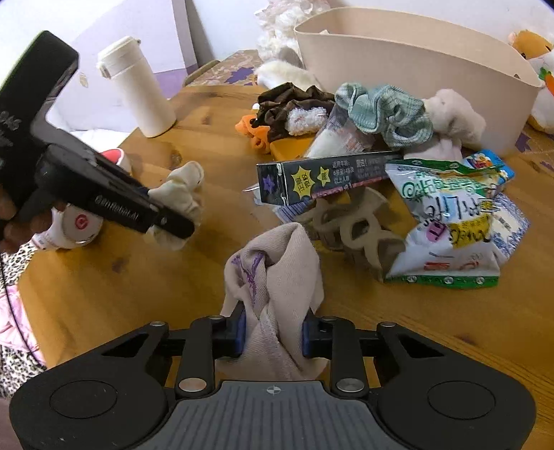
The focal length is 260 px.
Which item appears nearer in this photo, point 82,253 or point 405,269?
point 405,269

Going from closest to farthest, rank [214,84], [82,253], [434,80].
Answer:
[434,80] < [82,253] < [214,84]

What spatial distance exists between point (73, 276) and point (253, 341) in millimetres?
299

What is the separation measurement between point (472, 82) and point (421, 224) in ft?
0.529

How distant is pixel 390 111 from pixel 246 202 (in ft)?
0.531

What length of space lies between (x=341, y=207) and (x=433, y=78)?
171 mm

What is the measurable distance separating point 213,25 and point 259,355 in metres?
0.740

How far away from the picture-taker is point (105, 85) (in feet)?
2.621

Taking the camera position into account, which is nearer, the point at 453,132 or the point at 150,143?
the point at 453,132

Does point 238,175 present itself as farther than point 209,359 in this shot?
Yes

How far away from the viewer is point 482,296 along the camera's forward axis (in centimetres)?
16.6

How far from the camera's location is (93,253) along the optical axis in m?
0.278

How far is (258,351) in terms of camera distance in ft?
0.326

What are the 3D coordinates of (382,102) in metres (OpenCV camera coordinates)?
(0.079, -0.094, 0.177)

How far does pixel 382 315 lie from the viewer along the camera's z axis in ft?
0.595

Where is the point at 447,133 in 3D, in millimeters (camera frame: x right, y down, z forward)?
(145, -82, 186)

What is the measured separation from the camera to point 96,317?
0.741ft

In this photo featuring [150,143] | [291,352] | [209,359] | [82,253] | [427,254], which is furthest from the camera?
[150,143]

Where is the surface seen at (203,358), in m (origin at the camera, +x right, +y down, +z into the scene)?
(-0.020, 0.037, 0.066)

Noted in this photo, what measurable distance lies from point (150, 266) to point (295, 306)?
196 mm

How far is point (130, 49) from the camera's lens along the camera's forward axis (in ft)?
0.904

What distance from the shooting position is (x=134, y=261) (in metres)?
0.258

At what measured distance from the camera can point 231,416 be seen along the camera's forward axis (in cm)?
4.4
